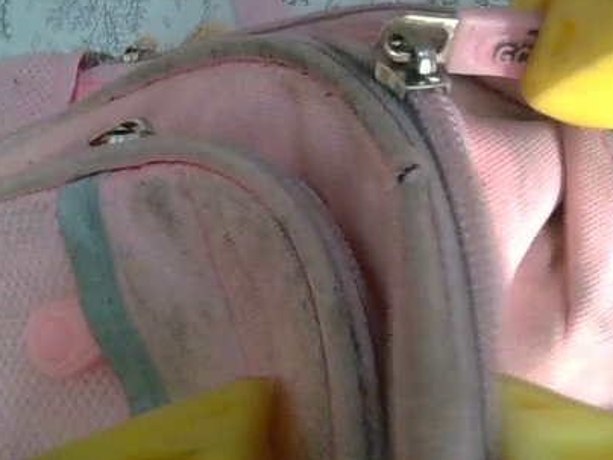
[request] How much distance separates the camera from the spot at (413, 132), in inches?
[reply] 3 inches
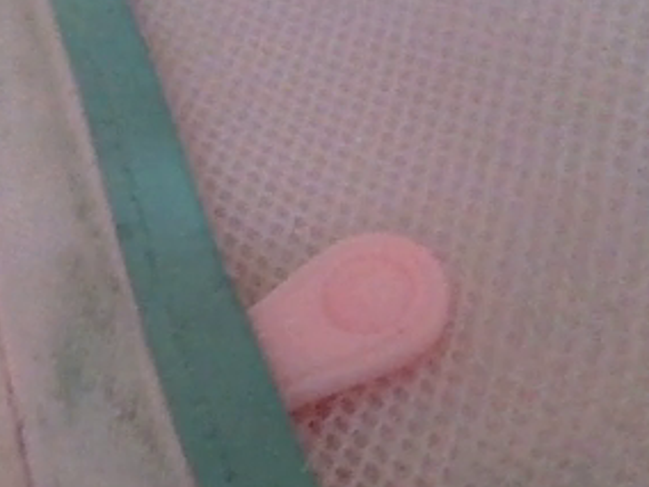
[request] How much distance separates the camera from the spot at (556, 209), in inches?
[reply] 4 inches
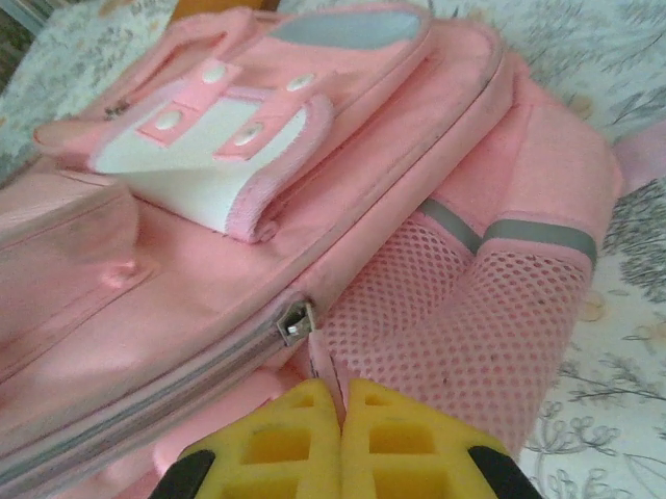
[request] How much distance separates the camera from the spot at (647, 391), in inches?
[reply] 7 inches
